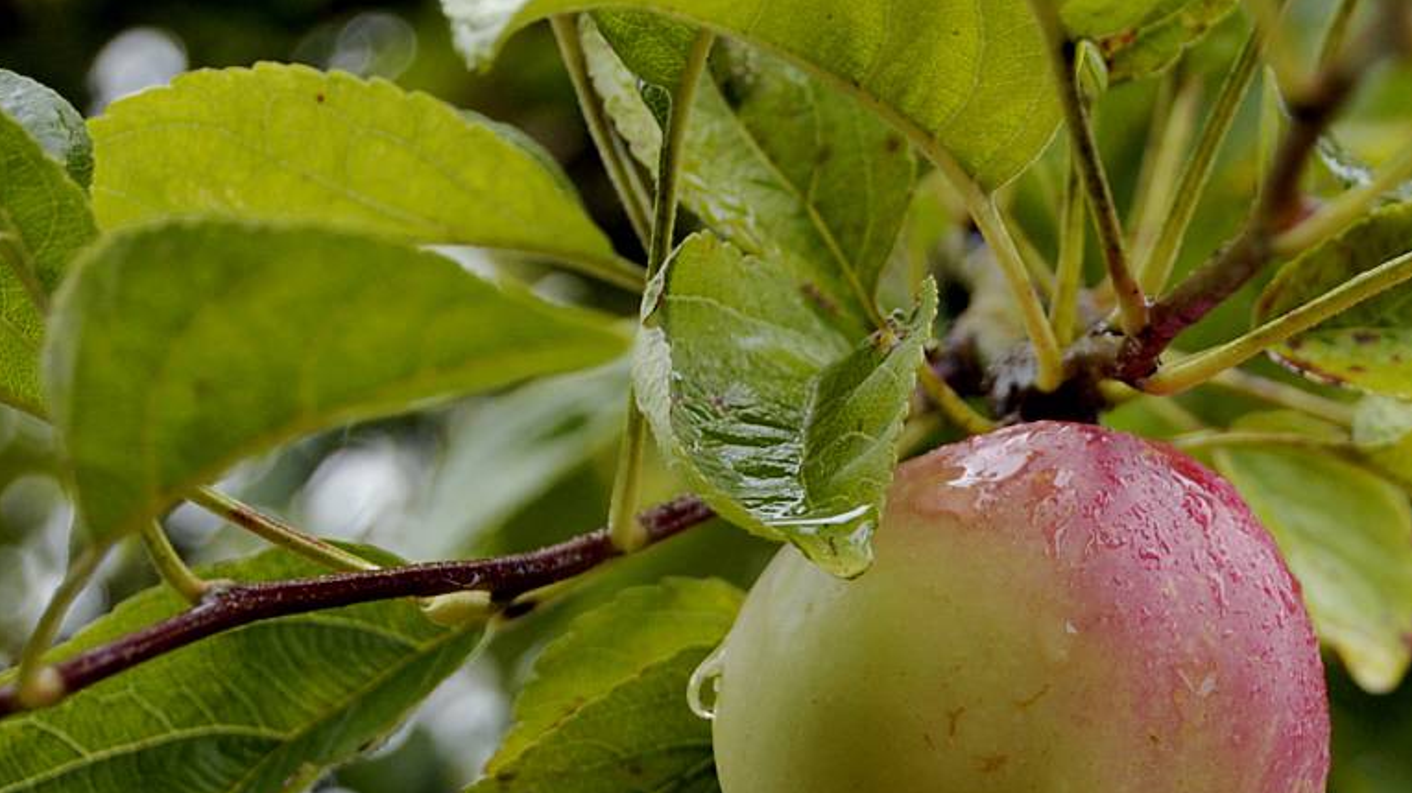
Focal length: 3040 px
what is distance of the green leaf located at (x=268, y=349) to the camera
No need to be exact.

26 cm

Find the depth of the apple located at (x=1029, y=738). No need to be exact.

30 cm

